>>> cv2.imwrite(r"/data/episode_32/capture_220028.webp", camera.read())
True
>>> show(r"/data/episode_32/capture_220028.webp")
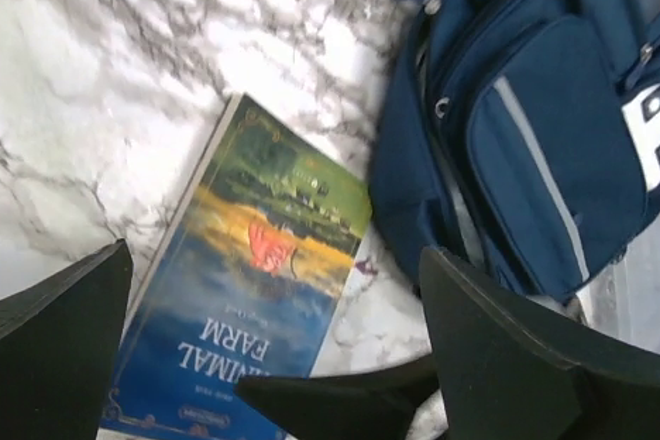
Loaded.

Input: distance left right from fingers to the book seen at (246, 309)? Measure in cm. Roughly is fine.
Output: Maybe 3 centimetres to the left.
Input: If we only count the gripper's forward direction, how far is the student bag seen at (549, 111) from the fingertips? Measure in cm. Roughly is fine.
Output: 24 centimetres ahead.
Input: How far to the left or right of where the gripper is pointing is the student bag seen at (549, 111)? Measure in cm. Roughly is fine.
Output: Around 20 centimetres to the right.
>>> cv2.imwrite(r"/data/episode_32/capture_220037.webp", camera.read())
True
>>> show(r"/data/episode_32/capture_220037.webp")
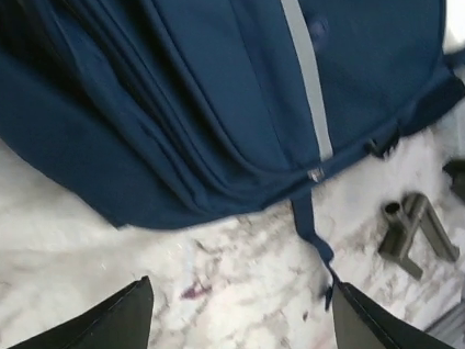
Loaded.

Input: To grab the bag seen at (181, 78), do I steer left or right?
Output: The answer is left.
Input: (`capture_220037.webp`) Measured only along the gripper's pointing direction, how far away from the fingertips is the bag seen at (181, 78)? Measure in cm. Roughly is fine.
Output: The bag seen at (181, 78): 9 centimetres.
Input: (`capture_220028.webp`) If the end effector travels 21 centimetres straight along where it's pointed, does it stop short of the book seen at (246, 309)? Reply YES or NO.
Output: NO
